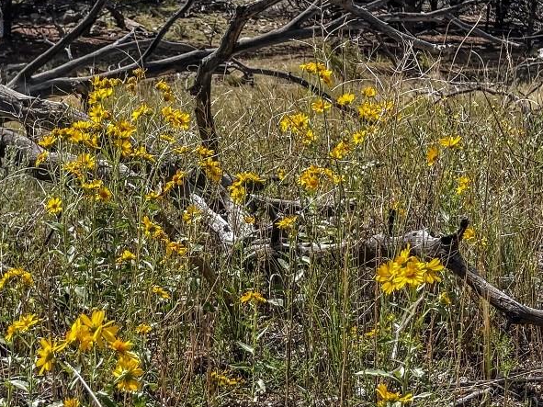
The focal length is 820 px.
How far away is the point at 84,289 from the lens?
2.17 metres

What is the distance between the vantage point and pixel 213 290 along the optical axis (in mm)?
2547

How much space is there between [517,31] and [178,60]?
20.1 meters

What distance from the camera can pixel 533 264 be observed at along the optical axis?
2.96m

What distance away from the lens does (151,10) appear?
2149cm

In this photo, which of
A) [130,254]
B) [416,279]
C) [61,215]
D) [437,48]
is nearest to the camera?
[416,279]

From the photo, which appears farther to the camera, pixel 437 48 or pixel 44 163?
pixel 437 48

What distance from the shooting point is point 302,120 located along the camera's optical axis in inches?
119

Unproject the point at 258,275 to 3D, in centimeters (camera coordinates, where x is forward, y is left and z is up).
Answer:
(279, 5, -24)

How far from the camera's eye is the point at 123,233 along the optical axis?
2442 millimetres

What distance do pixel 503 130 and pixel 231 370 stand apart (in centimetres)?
212

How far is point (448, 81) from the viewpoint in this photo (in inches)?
177

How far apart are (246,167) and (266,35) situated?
883 millimetres

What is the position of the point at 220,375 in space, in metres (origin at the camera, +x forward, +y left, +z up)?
(2.24, 0.14, -0.47)

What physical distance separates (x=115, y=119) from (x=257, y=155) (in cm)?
135

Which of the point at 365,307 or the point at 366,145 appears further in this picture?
the point at 366,145

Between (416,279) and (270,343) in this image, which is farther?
(270,343)

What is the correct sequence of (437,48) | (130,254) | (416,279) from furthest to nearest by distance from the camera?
(437,48) → (130,254) → (416,279)

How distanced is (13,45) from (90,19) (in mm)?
16601

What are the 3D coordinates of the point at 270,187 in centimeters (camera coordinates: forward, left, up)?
(314, 1, 6)

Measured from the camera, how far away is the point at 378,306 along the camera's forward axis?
2657 mm

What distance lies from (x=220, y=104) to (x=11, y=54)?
46.7 ft

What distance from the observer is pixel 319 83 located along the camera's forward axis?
4.54 metres
